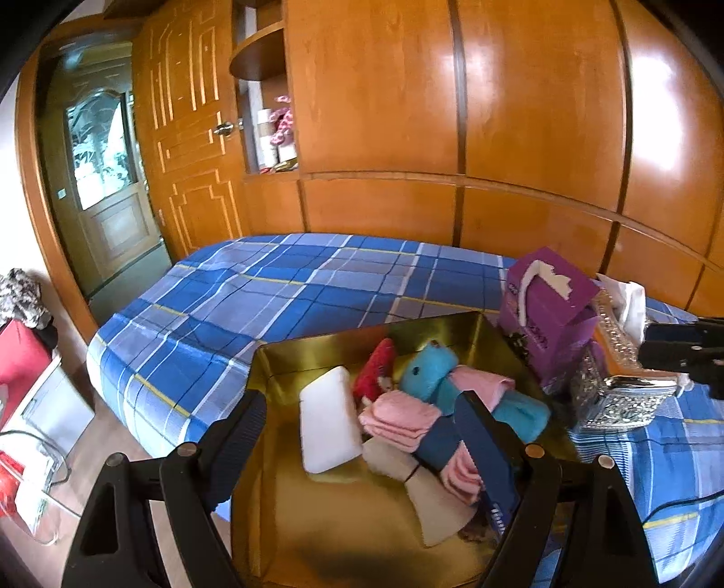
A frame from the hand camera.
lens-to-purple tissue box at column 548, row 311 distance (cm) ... 21.3
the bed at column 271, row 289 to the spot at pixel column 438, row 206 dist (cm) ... 39.8
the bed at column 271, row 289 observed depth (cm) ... 50.8
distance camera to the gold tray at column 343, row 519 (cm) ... 19.7
